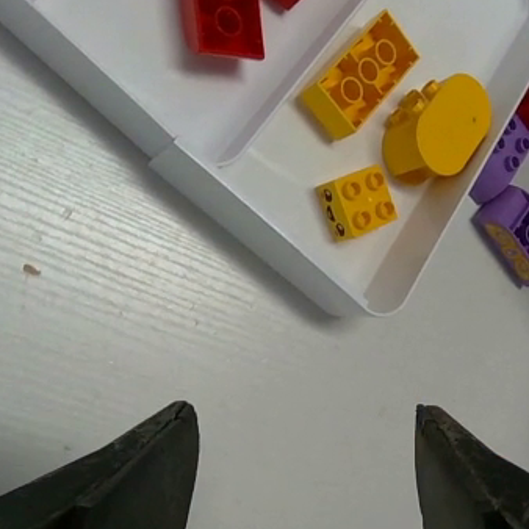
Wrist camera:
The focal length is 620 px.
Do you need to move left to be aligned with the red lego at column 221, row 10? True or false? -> True.
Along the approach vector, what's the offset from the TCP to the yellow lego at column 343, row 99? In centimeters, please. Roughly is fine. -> 21 centimeters.
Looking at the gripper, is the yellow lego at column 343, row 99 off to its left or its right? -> Right.
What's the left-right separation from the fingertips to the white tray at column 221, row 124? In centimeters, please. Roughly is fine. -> 5 centimeters left.
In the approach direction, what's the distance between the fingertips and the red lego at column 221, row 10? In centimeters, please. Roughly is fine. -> 21 centimeters.
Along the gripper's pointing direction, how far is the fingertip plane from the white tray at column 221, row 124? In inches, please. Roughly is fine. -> 8 inches.
